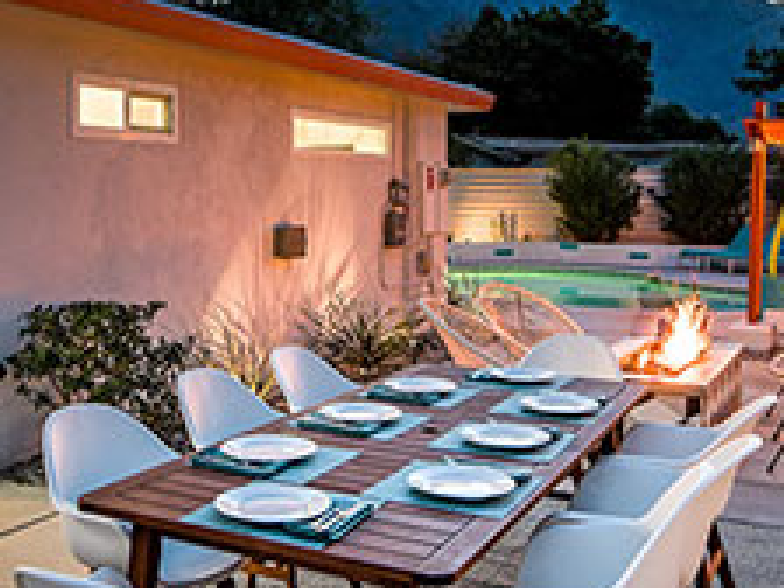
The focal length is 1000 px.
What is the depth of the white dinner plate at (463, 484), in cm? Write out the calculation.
Edges: (407, 481), (518, 487)
Real span ≈ 28.1 cm
Apparent span = sqrt((518 - 407)^2 + (487 - 481)^2) = 111 px
Distance = focal length * real span / apparent span = 1000 * 28.1 / 111 = 253.2 cm
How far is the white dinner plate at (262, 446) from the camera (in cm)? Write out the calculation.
Edges: (218, 448), (318, 448)
Real span ≈ 28.5 cm
Apparent span = 318 - 218 = 100 px
Distance = focal length * real span / apparent span = 1000 * 28.5 / 100 = 285.0 cm
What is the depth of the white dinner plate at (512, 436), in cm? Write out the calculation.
Edges: (457, 433), (554, 440)
Real span ≈ 28.6 cm
Apparent span = sqrt((554 - 457)^2 + (440 - 433)^2) = 97 px
Distance = focal length * real span / apparent span = 1000 * 28.6 / 97 = 294.8 cm
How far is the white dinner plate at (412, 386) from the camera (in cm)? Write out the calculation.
Edges: (377, 389), (457, 386)
Real span ≈ 29.9 cm
Apparent span = sqrt((457 - 377)^2 + (389 - 386)^2) = 80 px
Distance = focal length * real span / apparent span = 1000 * 29.9 / 80 = 373.8 cm
